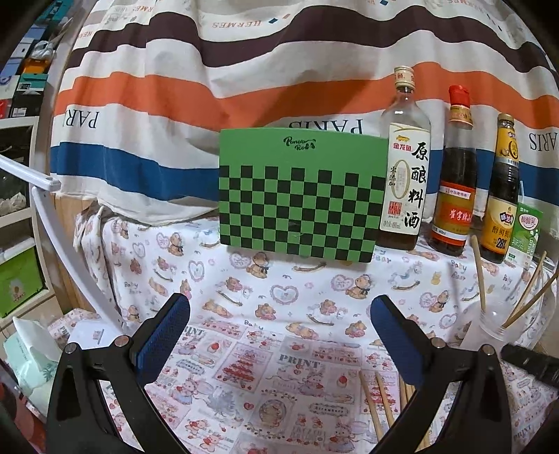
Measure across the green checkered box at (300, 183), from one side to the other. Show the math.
Real size ≈ 13.2 cm
Opposite edges: (293, 255), (306, 129)
Apparent size = √((306 - 293)² + (255 - 129)²) = 127 px
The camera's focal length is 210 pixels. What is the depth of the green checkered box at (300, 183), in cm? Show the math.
Depth = focal length × real size / apparent size = 210 × 13.2 / 127 = 21.8 cm
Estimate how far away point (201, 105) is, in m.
0.254
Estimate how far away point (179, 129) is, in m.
0.262
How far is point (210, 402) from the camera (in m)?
0.171
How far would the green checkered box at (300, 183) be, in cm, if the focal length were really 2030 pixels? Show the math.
Depth = focal length × real size / apparent size = 2030 × 13.2 / 127 = 211.0 cm
